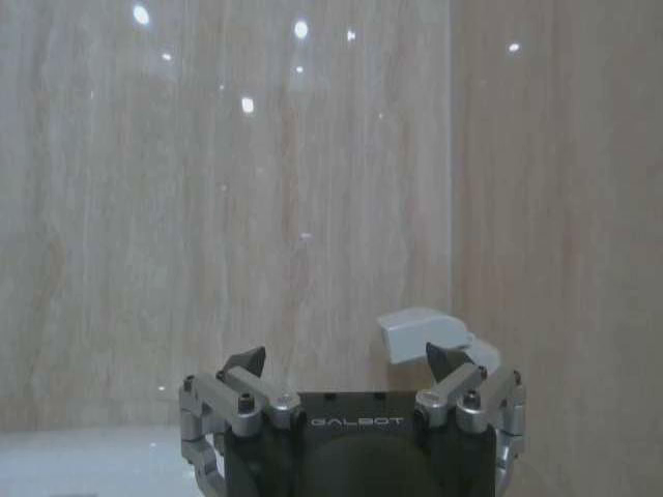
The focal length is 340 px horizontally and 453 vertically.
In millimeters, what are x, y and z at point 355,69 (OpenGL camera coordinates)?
(36, 245, -580)

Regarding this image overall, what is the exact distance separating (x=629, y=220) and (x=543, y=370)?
0.144m

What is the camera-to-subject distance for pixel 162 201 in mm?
538

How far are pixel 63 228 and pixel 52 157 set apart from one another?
88 mm

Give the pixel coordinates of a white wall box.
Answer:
[425, 335]

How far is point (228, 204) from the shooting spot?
547mm

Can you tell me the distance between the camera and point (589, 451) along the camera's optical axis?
0.946 feet

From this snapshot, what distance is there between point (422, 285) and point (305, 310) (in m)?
0.197

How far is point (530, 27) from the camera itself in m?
0.375

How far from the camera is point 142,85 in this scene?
0.548 m

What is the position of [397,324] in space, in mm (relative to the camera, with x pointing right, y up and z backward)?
(80, -65, -432)

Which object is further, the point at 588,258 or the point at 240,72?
the point at 240,72

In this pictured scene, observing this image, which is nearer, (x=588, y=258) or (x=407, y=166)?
(x=588, y=258)

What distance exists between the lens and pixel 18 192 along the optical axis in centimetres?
52.1

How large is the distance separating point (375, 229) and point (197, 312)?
0.306 meters

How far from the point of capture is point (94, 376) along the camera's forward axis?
0.514 metres

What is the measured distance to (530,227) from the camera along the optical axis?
14.48 inches

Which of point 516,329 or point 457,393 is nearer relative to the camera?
point 457,393
